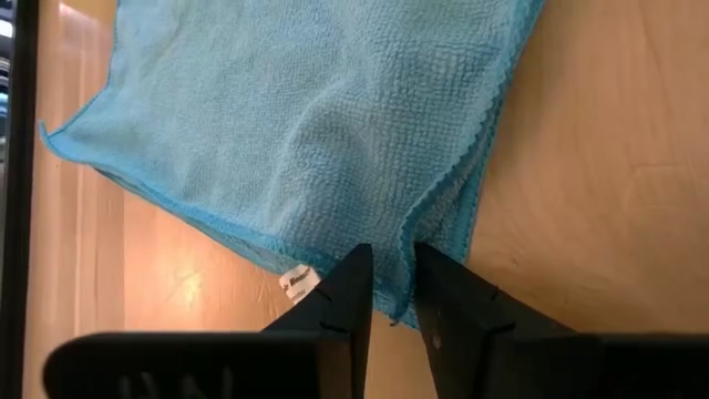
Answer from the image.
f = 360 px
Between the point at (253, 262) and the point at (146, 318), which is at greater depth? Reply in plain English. Probably the point at (146, 318).
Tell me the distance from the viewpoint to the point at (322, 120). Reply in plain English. Its depth is about 5.1 in.
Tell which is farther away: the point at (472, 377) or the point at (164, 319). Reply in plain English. the point at (164, 319)
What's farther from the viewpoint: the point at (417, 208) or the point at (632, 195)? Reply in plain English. The point at (417, 208) is further away.
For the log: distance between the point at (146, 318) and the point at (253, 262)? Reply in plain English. Approximately 4.0 in.
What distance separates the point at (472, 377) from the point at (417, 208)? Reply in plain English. ~2.0 in
